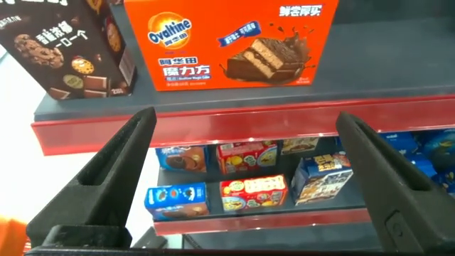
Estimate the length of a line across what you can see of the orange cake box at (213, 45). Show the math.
Real size ~ 16.9 cm
Endpoints: (139, 45), (323, 45)
Size in pixels = 323 - 139 = 184 px
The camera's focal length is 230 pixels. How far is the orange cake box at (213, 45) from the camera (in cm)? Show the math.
Distance = focal length * real size / size in pixels = 230 * 16.9 / 184 = 21.1 cm
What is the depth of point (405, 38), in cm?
30.6
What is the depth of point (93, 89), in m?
0.25
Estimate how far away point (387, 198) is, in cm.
8.4
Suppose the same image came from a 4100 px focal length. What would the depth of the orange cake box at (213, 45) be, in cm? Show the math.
Distance = focal length * real size / size in pixels = 4100 * 16.9 / 184 = 376.6 cm
